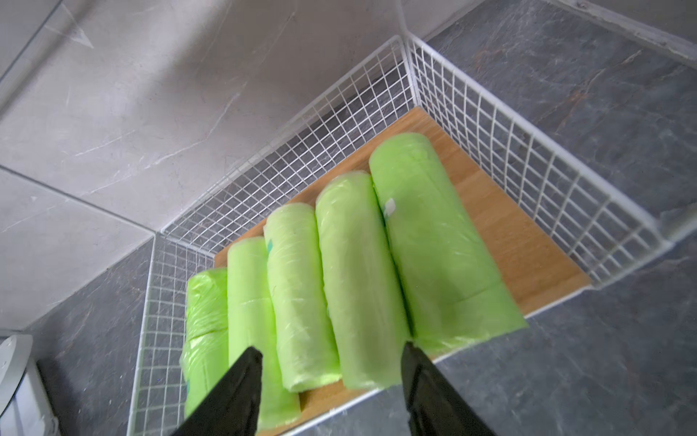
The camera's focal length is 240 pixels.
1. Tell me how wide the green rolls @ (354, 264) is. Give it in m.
0.049m.
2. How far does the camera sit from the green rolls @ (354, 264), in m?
0.156m.
